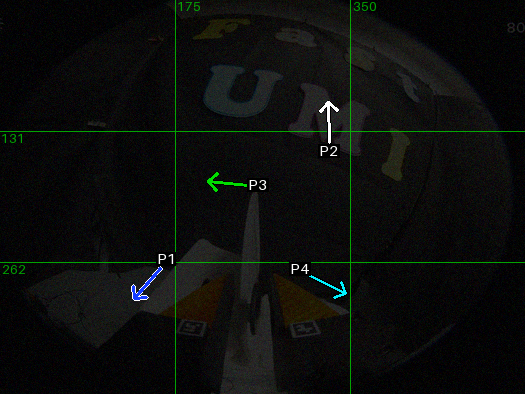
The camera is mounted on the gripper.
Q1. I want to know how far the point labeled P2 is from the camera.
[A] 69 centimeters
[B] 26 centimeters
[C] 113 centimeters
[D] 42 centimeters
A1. A

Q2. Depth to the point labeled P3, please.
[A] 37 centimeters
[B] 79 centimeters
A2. B

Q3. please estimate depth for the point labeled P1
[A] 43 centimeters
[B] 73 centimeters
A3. B

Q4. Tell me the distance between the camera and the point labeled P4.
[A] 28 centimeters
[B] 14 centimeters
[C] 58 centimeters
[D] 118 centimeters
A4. D

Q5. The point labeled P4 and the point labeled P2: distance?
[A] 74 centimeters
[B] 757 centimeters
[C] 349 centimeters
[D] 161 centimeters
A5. D

